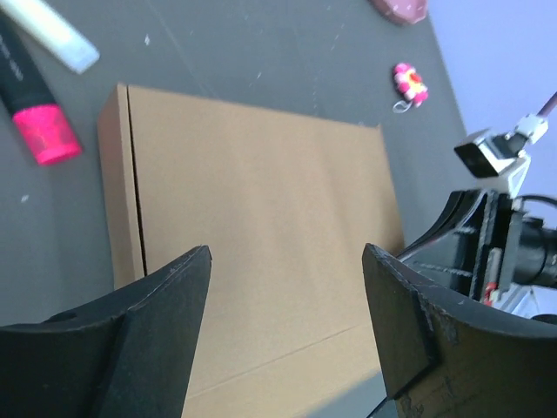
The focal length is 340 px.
How far into the scene is the point at (x=374, y=332), counting from the camera? A rough figure will do.
Roughly 13 cm from the viewpoint.
The point at (x=405, y=219) — depth? A rough figure will do.
Close to 46 cm.
the depth at the point at (x=76, y=198)? A rough figure will do.
It's about 23 cm away.
Is the point at (x=502, y=50) more than 130 cm from where the picture was taken?
no
What's the camera's distance to the point at (x=510, y=232)? A rough figure will do.
Looks like 28 cm.
Is the point at (x=164, y=355) nearer to the camera than the point at (x=14, y=159), or the other way round?
the point at (x=164, y=355)
